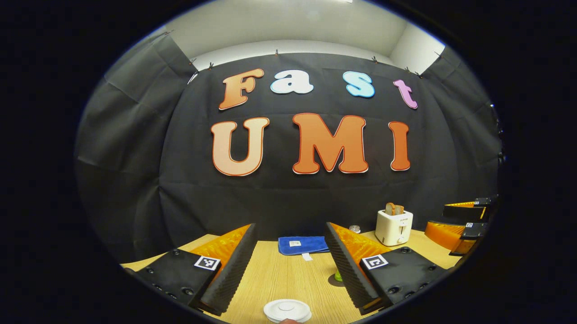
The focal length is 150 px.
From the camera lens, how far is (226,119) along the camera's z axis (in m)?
0.655

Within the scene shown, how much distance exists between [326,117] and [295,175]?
342 millimetres

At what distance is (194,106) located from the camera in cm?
65.1

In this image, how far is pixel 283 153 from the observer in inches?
25.28

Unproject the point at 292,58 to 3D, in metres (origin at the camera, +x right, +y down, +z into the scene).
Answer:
(0.020, -0.772, 0.678)

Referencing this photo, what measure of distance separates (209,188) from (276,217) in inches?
14.33

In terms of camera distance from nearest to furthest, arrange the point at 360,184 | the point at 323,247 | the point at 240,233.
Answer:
1. the point at 240,233
2. the point at 323,247
3. the point at 360,184

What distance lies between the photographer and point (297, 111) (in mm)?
654

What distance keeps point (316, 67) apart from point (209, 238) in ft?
4.120

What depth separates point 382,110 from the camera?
598 millimetres

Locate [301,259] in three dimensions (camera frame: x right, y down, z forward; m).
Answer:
(0.048, 0.429, 0.457)

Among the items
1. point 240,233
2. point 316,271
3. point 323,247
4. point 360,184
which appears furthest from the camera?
point 360,184

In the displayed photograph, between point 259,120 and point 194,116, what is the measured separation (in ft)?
1.332

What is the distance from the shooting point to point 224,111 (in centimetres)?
65.5

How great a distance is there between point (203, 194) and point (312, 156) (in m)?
0.575

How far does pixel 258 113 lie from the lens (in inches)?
25.88

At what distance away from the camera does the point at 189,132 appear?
0.639m

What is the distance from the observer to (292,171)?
0.638 m

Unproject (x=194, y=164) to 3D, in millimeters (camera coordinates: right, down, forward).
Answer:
(-492, -3, 631)

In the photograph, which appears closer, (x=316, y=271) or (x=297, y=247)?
(x=316, y=271)

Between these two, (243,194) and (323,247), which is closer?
(323,247)

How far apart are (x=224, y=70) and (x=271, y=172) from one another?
2.624 ft
